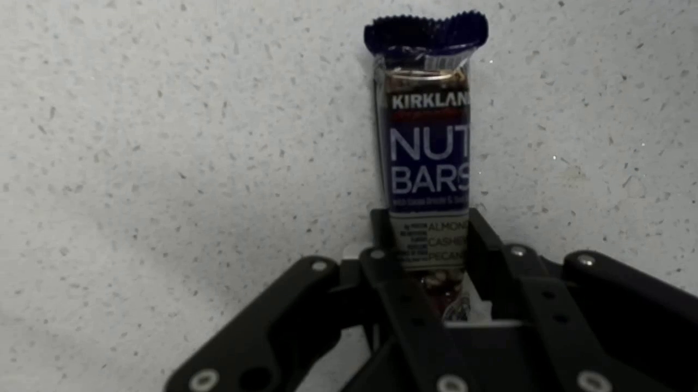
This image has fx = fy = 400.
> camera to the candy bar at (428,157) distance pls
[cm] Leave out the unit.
14.2
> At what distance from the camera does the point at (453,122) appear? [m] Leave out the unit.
0.138
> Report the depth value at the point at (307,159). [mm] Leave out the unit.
169
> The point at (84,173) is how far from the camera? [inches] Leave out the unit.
6.7
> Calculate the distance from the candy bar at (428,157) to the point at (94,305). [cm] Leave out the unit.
16.7
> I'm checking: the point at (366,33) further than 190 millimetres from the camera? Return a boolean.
False
